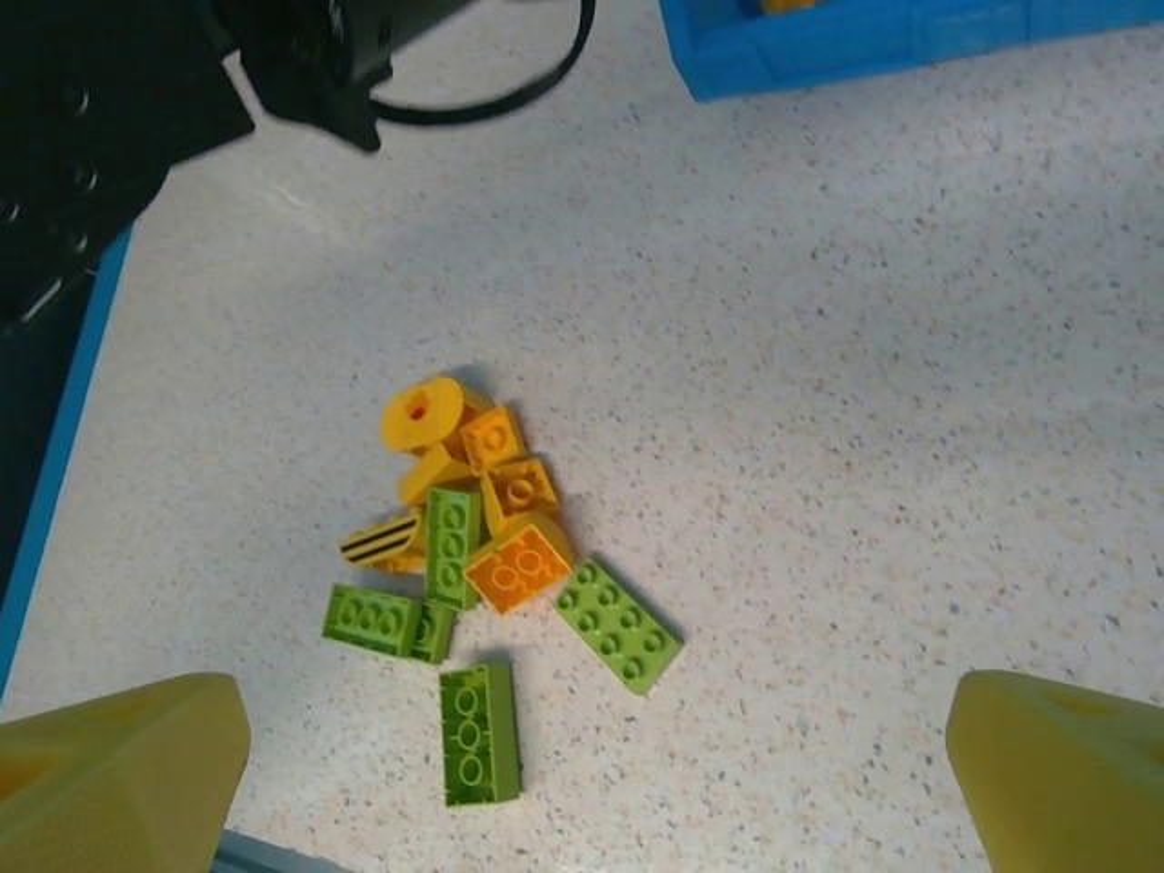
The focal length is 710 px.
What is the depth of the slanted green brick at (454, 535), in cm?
38.8
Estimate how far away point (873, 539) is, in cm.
29.8
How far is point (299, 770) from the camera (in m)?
0.425
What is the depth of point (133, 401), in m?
0.653
